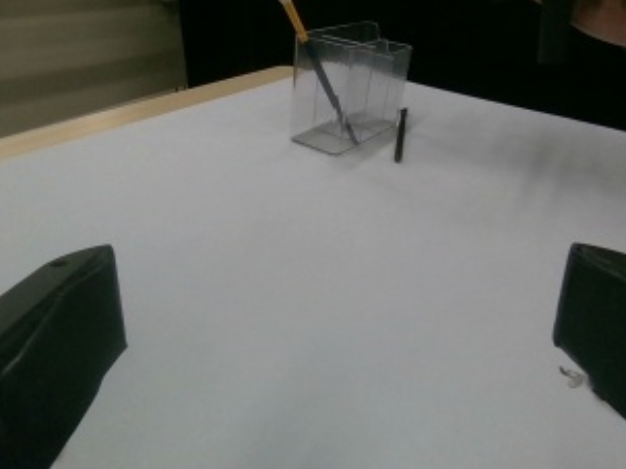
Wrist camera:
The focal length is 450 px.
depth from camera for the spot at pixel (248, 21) The depth is 129.7cm.
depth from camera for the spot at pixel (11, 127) The depth is 139.7cm.
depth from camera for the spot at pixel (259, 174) The depth is 38.6cm.
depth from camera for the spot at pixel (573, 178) The depth is 43.2cm.
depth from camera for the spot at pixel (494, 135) The depth is 50.9cm.
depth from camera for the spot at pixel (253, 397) The depth is 20.3cm.
